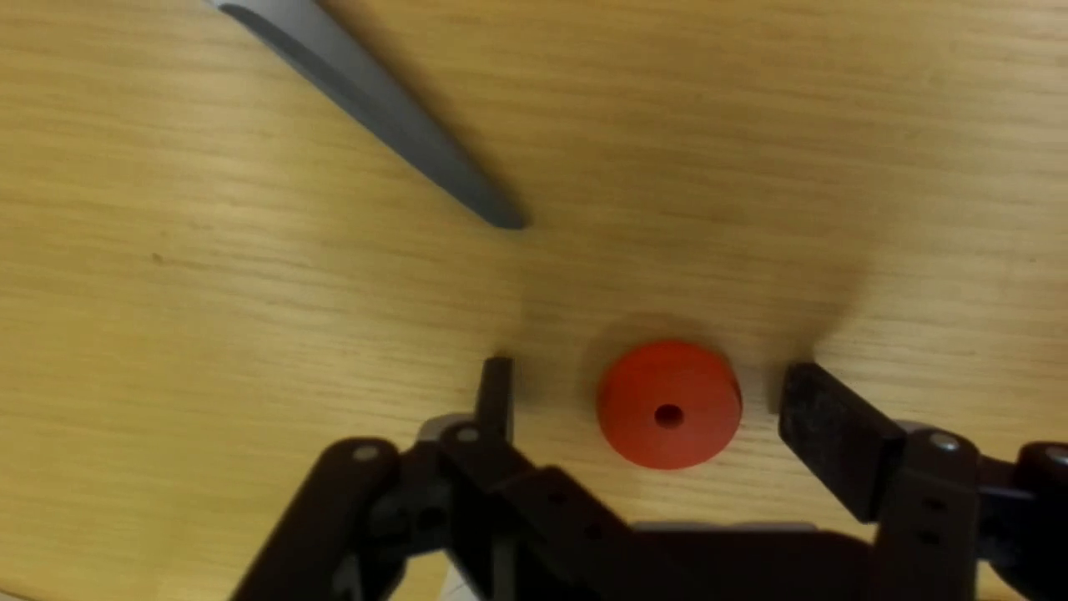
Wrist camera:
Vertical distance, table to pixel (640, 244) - 0.0 in
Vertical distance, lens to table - 5.4 in
